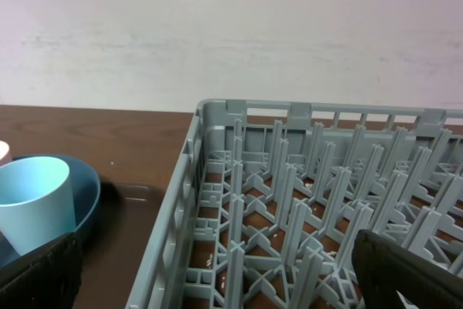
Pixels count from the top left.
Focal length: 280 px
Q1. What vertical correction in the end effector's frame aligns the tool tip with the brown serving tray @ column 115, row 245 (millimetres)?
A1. down by 145 millimetres

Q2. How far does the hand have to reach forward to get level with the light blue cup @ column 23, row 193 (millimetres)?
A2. around 168 millimetres

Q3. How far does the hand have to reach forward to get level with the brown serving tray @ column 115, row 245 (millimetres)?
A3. around 161 millimetres

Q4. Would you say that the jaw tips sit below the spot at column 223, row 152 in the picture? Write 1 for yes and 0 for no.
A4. 1

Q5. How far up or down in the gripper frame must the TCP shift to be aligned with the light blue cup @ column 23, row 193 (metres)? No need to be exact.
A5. down by 0.08 metres

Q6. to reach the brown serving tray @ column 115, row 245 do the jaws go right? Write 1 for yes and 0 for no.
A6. 0

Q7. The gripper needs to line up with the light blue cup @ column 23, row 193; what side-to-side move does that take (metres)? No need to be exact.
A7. left by 0.19 metres

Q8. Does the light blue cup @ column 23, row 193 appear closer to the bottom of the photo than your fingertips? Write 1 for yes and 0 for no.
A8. 0

